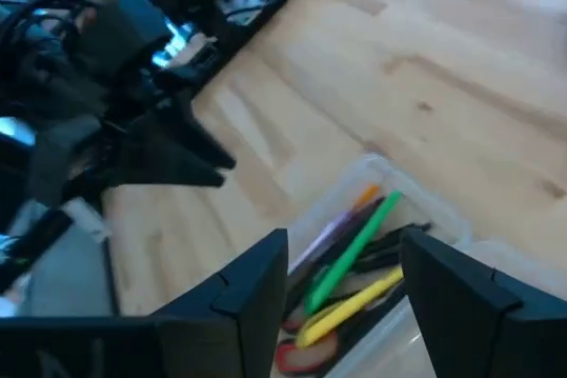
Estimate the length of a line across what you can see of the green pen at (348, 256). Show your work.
Real size: about 13.6 cm
Opposite edges: (306, 311), (398, 191)
Apparent size = sqrt((398 - 306)^2 + (311 - 191)^2) = 151 px
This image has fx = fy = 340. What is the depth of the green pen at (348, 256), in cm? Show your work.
Distance = focal length * real size / apparent size = 340 * 13.6 / 151 = 30.6 cm
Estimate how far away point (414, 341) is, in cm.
26.6
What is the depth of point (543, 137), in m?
0.284
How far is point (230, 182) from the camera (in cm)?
45.7
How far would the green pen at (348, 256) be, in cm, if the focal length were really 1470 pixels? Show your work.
Distance = focal length * real size / apparent size = 1470 * 13.6 / 151 = 132.4 cm
